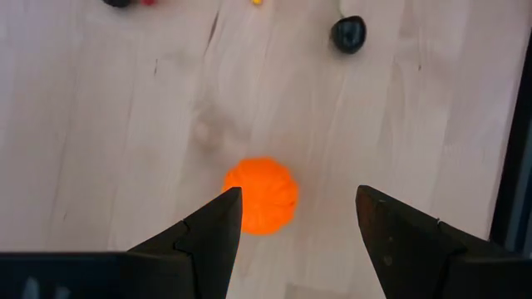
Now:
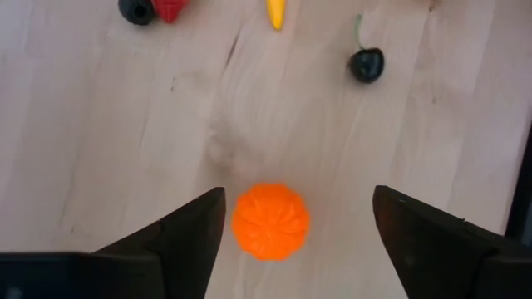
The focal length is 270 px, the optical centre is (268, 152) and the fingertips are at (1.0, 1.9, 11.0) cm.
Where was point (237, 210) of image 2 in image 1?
[225, 187]
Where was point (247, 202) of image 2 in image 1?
[235, 177]
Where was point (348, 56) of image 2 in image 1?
[330, 25]
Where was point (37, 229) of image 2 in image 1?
[30, 219]
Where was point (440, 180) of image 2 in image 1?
[429, 152]
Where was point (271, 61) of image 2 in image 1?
[253, 37]
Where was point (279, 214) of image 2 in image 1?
[268, 188]
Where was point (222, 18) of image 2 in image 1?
out of view
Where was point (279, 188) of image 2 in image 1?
[267, 162]
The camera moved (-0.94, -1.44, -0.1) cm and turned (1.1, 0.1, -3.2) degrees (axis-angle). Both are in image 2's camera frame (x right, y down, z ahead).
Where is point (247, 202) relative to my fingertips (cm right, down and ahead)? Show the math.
In image 1: (235, 177)
Lens distortion: small
Without the rotation = (235, 177) rotated by (-1.1, -0.1, 3.2) degrees = (233, 180)
Parallax in y = 180 - 202 = -22 px
Pixels from centre = 180 - 152 = 28 px
Depth = (focal length * move down - pixels from centre * move ahead) / parallax = (270 * (-1.44) - 28 * (-0.1)) / (-22) = (-388.8 - (-2.8)) / (-22) = -386 / (-22) = 17.5 cm
Right of the camera = (x - centre x) * depth / focal length = (247 - 268) * 17.5 / 270 = -1.4 cm
Down from the camera = (y - centre y) * depth / focal length = (202 - 152) * 17.5 / 270 = 3.2 cm
Offset = (right, down, depth) - fingertips = (-1.4, 3.2, 17.5) - (1.0, 1.9, 11.0) = (-2.4, 1.3, 6.5) cm
If I closed now, would that point be between the fingertips? no
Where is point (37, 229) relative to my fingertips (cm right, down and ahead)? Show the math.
In image 1: (30, 219)
Lens distortion: small
Without the rotation = (30, 219) rotated by (-1.1, -0.1, 3.2) degrees = (25, 211)
Parallax in y = 211 - 229 = -18 px
Pixels from centre = 211 - 152 = 59 px
Depth = (focal length * move down - pixels from centre * move ahead) / parallax = (270 * (-1.44) - 59 * (-0.1)) / (-18) = (-388.8 - (-5.9)) / (-18) = -382.9 / (-18) = 21.3 cm
Right of the camera: about -18.5 cm
Down from the camera: about 6.2 cm
Offset = (right, down, depth) - fingertips = (-18.5, 6.2, 21.3) - (1.0, 1.9, 11.0) = (-19.5, 4.3, 10.3) cm
If I closed now, would that point be between the fingertips? no
